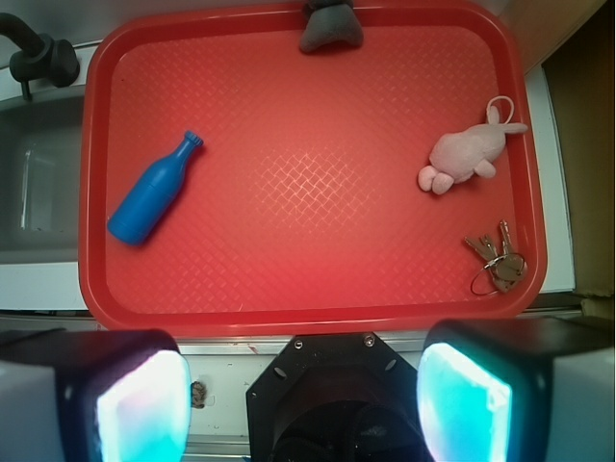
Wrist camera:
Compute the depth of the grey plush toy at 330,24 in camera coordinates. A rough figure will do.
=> 28 cm.
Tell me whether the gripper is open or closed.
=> The gripper is open.
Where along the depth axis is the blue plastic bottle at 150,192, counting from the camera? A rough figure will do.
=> 27 cm.
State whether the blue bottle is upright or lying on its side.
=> Lying on its side
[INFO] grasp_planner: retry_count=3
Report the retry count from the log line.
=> 3
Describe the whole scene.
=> A red tray holds a blue bottle, a pink plush toy, a bunch of keys and a dark grey object at its top edge. A grey sink and a dark faucet are on the left, and a brown surface is on the right. Two gripper fingers with glowing teal and white areas reach in from the bottom.
